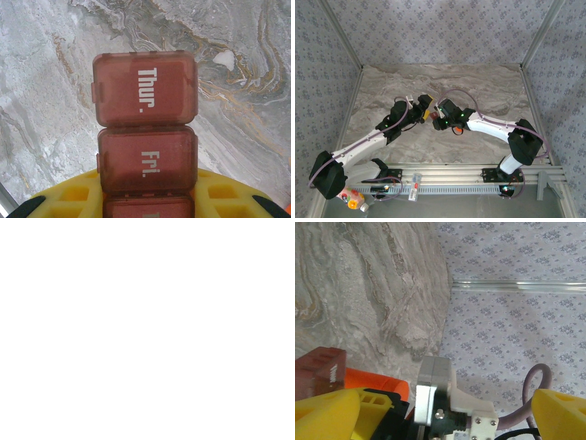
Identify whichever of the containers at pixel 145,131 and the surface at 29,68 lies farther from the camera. The surface at 29,68
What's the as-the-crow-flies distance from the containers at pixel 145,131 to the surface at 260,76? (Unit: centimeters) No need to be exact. 15 cm
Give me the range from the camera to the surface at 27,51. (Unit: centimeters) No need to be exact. 26 cm
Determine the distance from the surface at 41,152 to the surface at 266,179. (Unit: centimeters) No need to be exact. 26 cm
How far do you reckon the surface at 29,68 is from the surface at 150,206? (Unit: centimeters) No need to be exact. 27 cm
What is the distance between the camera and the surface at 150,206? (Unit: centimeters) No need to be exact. 7 cm
